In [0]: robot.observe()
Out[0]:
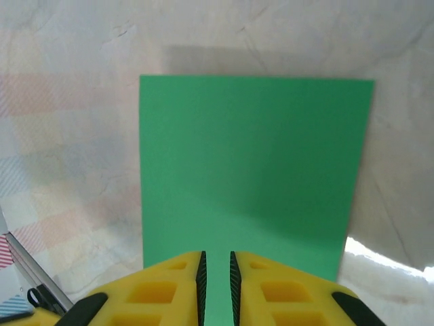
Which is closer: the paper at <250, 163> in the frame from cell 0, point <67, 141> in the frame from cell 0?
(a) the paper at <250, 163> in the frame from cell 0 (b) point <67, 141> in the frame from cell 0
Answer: a
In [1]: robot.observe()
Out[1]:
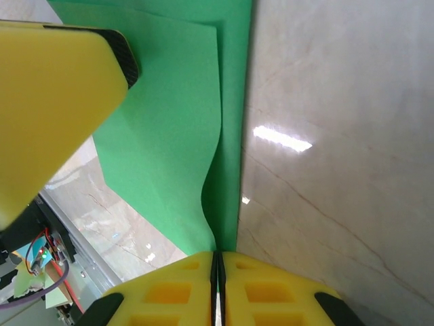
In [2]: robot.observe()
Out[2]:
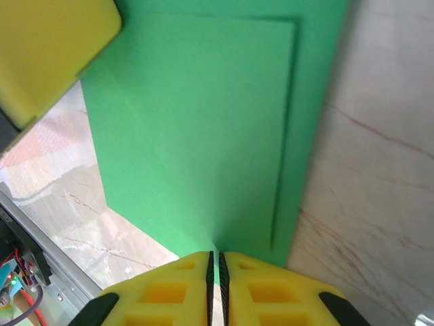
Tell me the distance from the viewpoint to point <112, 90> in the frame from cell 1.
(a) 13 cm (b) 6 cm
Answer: b
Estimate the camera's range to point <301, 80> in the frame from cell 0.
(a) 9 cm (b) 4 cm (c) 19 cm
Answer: a
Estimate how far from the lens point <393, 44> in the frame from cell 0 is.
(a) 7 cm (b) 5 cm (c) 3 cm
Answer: a
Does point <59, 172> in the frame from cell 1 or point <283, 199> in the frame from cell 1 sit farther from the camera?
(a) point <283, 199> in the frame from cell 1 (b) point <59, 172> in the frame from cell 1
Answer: b
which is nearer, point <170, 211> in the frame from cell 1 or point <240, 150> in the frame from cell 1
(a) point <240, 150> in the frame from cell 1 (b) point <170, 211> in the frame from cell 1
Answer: a
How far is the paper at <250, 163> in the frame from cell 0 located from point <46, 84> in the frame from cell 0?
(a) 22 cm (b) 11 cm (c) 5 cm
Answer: a
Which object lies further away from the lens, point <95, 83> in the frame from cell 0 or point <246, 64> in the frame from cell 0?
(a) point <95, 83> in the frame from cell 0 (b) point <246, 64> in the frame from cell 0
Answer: a
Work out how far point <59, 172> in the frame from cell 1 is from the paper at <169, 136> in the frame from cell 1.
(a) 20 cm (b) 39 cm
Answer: a
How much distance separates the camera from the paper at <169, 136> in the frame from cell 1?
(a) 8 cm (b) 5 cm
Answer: a
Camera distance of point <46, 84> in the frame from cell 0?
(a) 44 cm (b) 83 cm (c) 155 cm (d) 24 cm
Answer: d
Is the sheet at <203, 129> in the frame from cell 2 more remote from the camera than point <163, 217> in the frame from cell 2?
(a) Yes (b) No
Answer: b
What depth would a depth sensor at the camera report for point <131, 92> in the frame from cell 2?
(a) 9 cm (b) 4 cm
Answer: a
